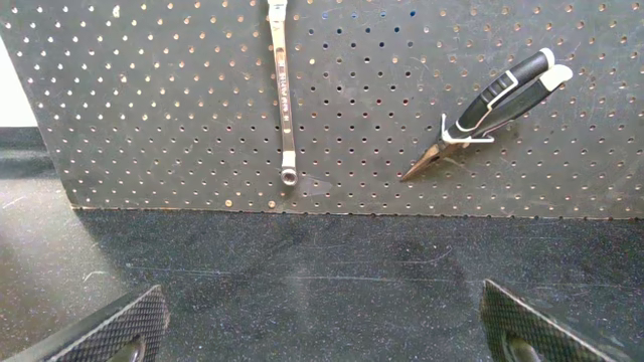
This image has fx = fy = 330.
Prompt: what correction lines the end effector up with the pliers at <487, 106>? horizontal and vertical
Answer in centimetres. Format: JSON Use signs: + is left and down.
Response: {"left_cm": -13.2, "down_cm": -0.9}

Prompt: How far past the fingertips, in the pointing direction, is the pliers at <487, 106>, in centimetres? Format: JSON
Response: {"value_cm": 21.2}

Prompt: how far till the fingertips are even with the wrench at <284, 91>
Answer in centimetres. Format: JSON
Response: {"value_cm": 25.3}

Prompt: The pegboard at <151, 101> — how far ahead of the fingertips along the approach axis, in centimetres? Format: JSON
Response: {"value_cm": 26.3}

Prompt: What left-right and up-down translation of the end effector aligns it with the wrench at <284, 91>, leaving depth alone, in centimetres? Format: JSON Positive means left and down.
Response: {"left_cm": 4.7, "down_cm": -1.1}

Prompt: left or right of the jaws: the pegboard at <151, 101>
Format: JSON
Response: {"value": "left"}

